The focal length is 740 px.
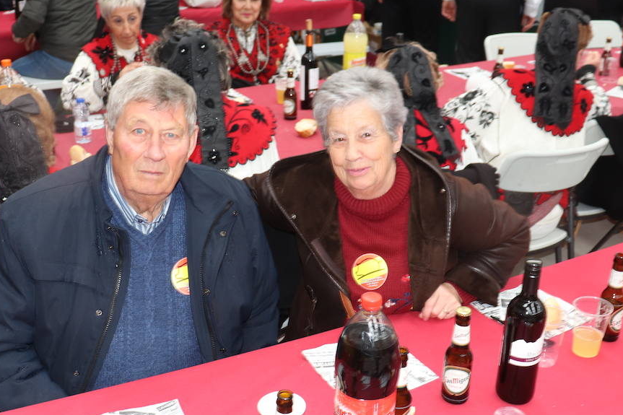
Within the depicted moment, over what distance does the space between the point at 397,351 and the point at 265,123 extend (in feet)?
6.22

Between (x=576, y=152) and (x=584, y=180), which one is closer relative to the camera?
(x=576, y=152)

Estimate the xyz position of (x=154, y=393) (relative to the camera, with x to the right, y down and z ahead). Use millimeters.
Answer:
(-333, 394, 1546)

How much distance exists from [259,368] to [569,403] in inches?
26.1

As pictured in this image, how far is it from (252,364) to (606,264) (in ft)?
3.62

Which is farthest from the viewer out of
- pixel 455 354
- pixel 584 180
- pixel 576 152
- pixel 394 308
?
pixel 584 180

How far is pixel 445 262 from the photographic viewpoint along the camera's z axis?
1964mm

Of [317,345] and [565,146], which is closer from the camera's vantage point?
[317,345]

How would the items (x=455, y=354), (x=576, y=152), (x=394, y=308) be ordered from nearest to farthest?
(x=455, y=354), (x=394, y=308), (x=576, y=152)

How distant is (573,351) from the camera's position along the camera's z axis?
1.76 metres

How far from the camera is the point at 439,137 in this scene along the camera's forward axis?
8.72 feet

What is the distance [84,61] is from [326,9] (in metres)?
3.39

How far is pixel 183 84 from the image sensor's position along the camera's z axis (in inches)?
74.9

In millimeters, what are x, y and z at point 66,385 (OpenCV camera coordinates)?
(-606, 440, 1797)

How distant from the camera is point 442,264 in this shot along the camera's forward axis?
6.44 feet

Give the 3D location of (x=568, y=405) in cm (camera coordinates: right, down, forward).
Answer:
(53, 41, 157)

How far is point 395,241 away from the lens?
2024 mm

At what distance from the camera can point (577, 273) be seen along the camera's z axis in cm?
210

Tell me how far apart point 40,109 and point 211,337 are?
3.48 feet

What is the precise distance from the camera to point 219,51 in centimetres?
281

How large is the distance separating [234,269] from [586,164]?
1.78 meters

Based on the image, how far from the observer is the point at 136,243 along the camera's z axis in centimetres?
182

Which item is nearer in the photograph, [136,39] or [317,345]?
[317,345]
